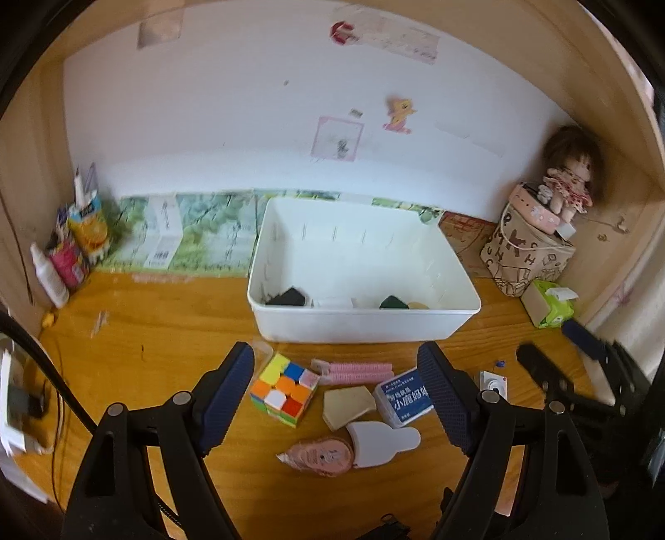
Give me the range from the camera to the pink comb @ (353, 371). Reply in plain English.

In camera coordinates, the pink comb @ (353, 371) has a depth of 297 millimeters.

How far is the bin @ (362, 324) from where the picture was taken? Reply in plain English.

The bin @ (362, 324) lies at roughly 306 millimeters from the camera.

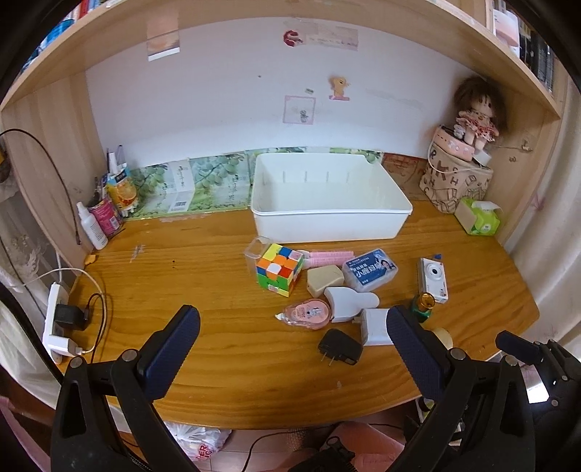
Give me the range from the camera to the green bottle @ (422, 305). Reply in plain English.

In camera coordinates, the green bottle @ (422, 305) has a depth of 297 millimeters.

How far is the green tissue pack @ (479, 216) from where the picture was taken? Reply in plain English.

The green tissue pack @ (479, 216) lies at roughly 432 millimeters from the camera.

